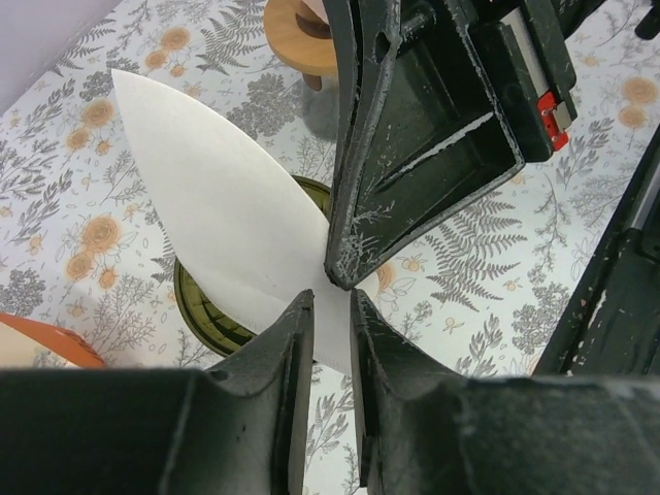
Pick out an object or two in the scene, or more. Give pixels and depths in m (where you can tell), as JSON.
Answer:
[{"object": "white paper coffee filter", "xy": [222, 191], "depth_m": 0.145}, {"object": "wooden stand", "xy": [300, 41], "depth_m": 0.349}, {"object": "olive-green ribbed dripper", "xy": [202, 305]}]

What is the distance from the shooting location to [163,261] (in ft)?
1.46

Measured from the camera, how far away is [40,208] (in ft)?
1.56

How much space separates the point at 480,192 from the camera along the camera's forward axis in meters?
0.15

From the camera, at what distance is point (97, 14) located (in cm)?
57.2

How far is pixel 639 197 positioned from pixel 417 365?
476 millimetres

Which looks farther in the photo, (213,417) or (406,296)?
(406,296)

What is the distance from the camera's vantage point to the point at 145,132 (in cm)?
14.2

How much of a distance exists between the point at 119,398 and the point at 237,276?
0.408 feet

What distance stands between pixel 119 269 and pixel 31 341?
0.14 metres

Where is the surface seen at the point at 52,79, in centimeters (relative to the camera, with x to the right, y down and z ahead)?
(-38.4, -22.8, 54.0)

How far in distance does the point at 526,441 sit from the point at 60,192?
57.5cm

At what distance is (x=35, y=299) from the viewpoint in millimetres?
439

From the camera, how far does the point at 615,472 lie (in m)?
0.03

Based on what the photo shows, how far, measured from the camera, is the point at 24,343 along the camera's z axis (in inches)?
12.38

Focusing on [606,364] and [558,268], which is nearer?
[606,364]

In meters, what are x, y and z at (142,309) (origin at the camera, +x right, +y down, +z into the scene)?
(-0.206, 0.065, 0.427)

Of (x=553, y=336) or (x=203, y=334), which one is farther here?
(x=553, y=336)
